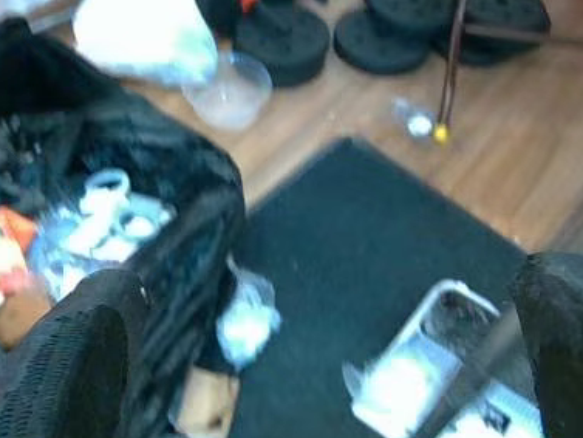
(1) which is deeper the spot at (217, 361) or the spot at (13, 0)
Solution: Of the pair the spot at (217, 361) and the spot at (13, 0), the one farther out is the spot at (13, 0).
(2) closer one? the spot at (305, 379) / the spot at (13, 327)
Solution: In the comparison between the spot at (305, 379) and the spot at (13, 327), the closer to the camera is the spot at (13, 327).
(3) Identify the one closer to the camera: the spot at (0, 113) or the spot at (395, 203).
Solution: Of the spot at (395, 203) and the spot at (0, 113), the one nearer the lens is the spot at (0, 113).
(4) how far apart the spot at (305, 379) and the spot at (483, 248)
Solution: The estimated distance from the spot at (483, 248) to the spot at (305, 379) is 0.379 m.
(5) What's the as-the-crow-flies distance from the spot at (13, 0) to the spot at (395, 203)?
Solution: The vector from the spot at (13, 0) to the spot at (395, 203) has a length of 0.787 m.
(6) Depth to the spot at (483, 248), please.
Solution: The spot at (483, 248) sits 1.032 m from the camera.
